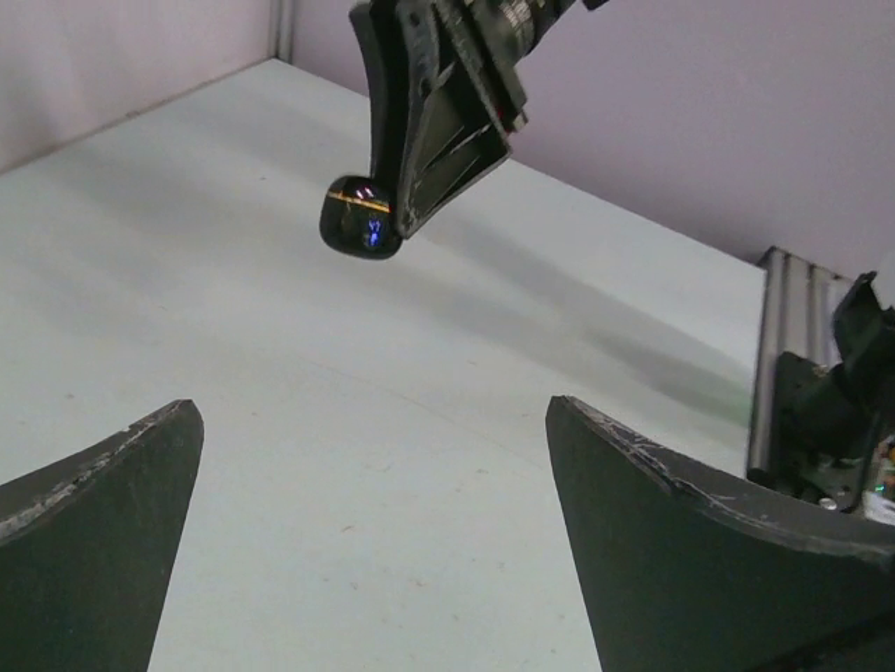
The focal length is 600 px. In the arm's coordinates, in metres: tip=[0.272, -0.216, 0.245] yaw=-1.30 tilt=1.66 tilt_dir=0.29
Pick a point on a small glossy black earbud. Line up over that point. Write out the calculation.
Small glossy black earbud: pixel (360, 234)
Spot straight below the gripper: below the image
Error right in the image ≈ 0.004 m
Error up in the image ≈ 0.185 m
Image right, in the arm's axes = (cos(yaw), sin(yaw)) = (cos(-1.30), sin(-1.30)) = (0.267, -0.964)
Image up, in the arm's axes = (-sin(yaw), cos(yaw)) = (0.964, 0.267)
Move = error right × image right + error up × image up = 0.004 × (0.267, -0.964) + 0.185 × (0.964, 0.267) = (0.179, 0.046) m
Goal = tip + move = (0.272, -0.216) + (0.179, 0.046) = (0.451, -0.170) m
Length of the move = √(0.179² + 0.046²) = 0.185 m
Lined up already (within 0.02 m)? 0.185 ≥ 0.02, so no
